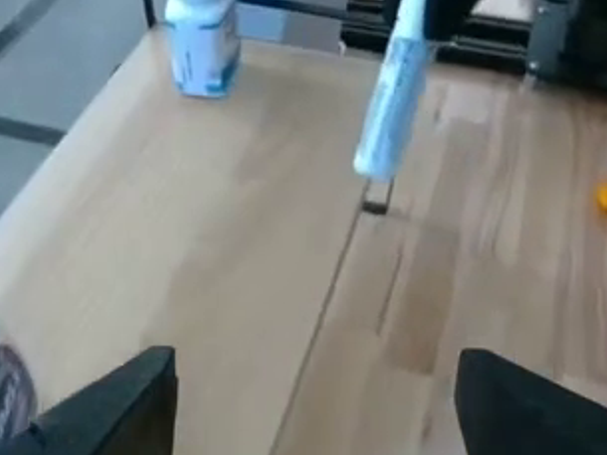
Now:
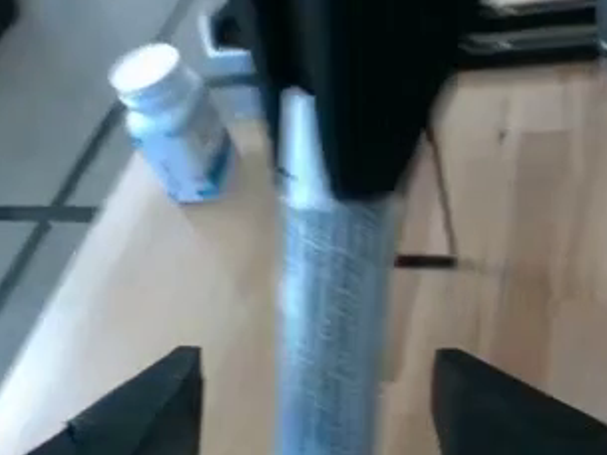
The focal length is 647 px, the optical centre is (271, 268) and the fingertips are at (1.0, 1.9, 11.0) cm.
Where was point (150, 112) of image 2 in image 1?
[191, 1]
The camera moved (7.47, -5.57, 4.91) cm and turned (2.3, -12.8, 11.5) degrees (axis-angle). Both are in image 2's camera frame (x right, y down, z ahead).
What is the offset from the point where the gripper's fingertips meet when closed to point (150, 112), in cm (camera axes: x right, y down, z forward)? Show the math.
Match in image 1: (191, 1)
Lens distortion: small
With the camera's turn undone = (191, 1) rotated by (-2.3, 12.8, -11.5) degrees = (287, 40)
Shift in x = 287 − 150 = 137 px
Pixels from centre = 287 − 271 = 16 px
Depth = (focal length × move right − pixels from centre × move ahead) / shift = (647 × 7.47 − 16 × 4.91) / 137 = (4833.09 − 78.56) / 137 = 4754.53 / 137 = 34.7 cm
Right of the camera = (x − centre x) × depth / focal length = (150 − 271) × 34.7 / 647 = -6.5 cm
Down from the camera = (y − centre y) × depth / focal length = (112 − 268) × 34.7 / 647 = -8.4 cm
From the fingertips = (right, down, depth) − fingertips = (-6.5, -8.4, 34.7) − (1.0, 1.9, 11.0) = (-7.5, -10.3, 23.7) cm
Between the fingers? no
